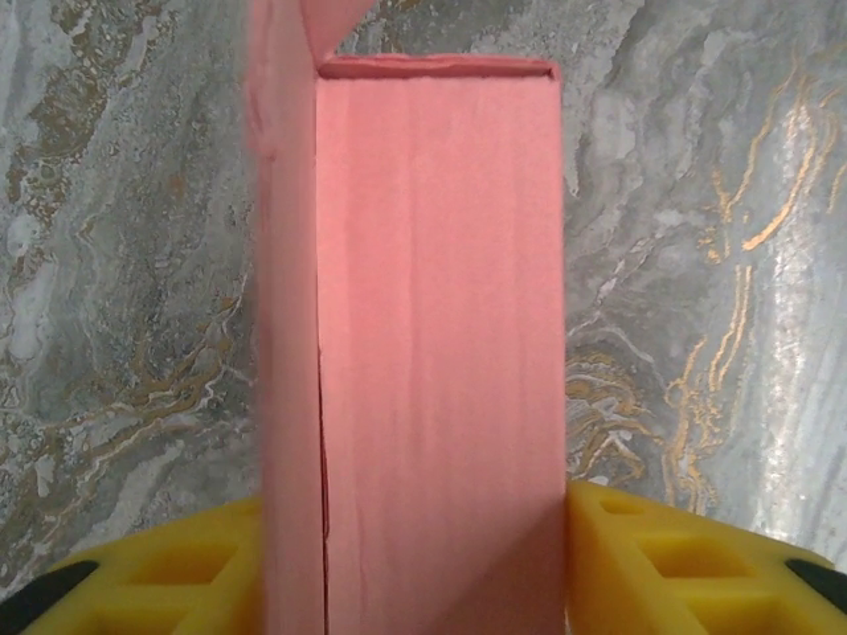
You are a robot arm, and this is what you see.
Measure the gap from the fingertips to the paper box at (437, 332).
Around 35mm to the paper box at (437, 332).

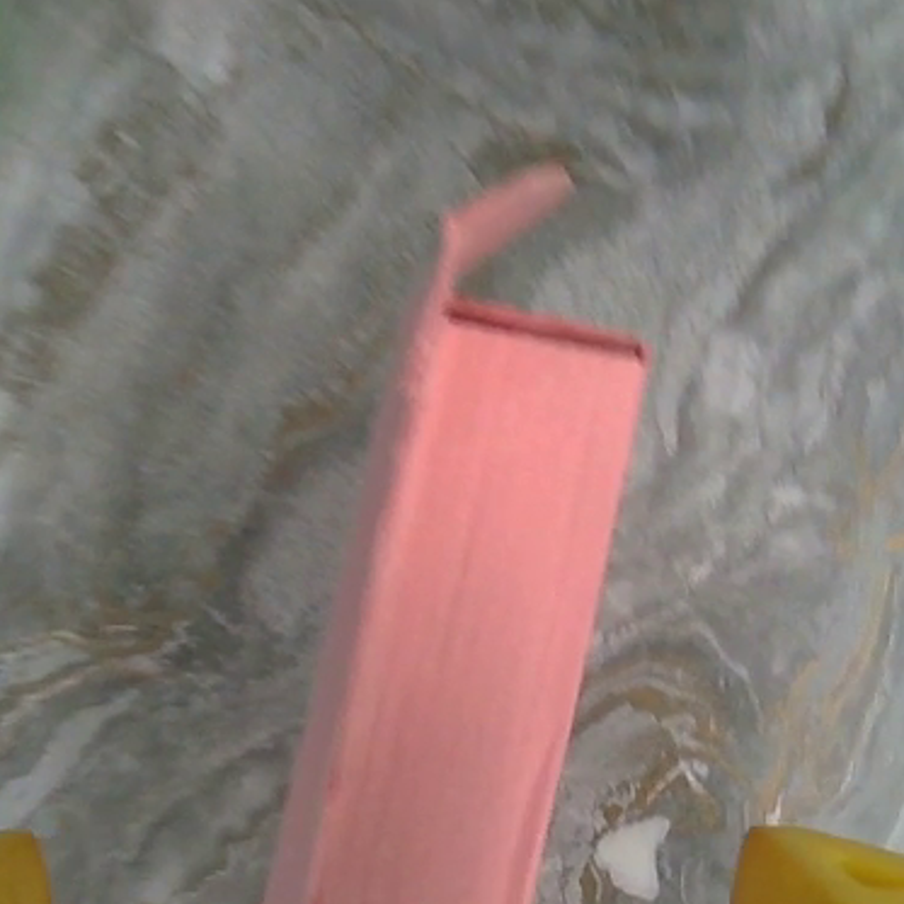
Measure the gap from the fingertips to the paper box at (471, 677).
Around 72mm to the paper box at (471, 677).

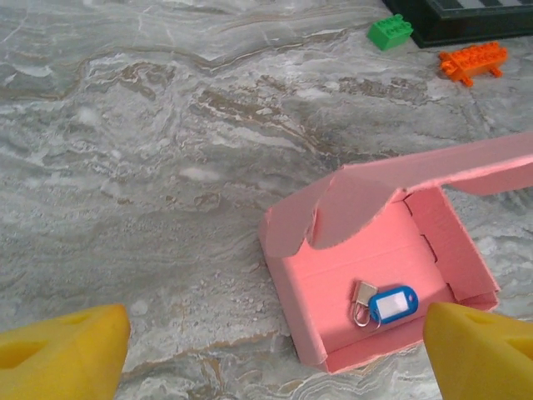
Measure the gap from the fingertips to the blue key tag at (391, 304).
Around 189mm to the blue key tag at (391, 304).

